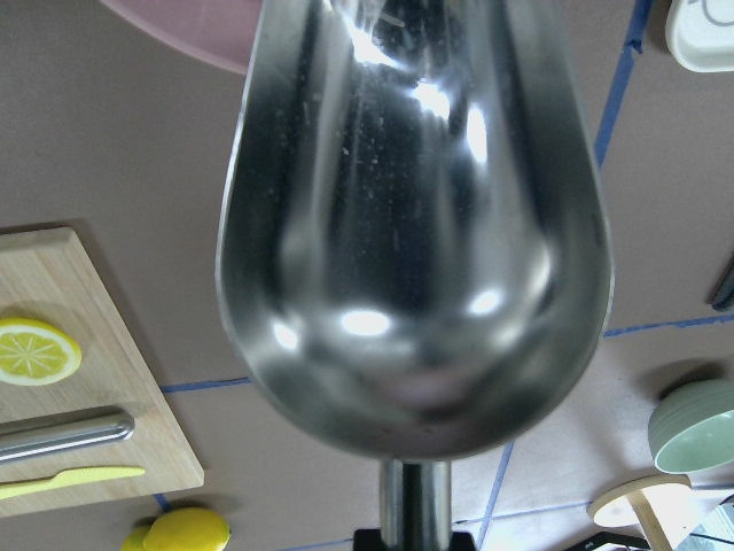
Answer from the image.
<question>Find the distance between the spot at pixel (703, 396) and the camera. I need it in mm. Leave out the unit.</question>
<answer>533</answer>
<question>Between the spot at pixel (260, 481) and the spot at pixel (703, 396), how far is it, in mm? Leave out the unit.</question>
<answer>474</answer>
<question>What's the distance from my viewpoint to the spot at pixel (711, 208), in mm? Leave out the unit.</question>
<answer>396</answer>
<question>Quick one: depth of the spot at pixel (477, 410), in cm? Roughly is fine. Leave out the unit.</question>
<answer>16</answer>
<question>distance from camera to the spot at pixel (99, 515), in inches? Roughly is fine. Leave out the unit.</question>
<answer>23</answer>
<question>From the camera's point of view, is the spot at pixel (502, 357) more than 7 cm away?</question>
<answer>Yes</answer>
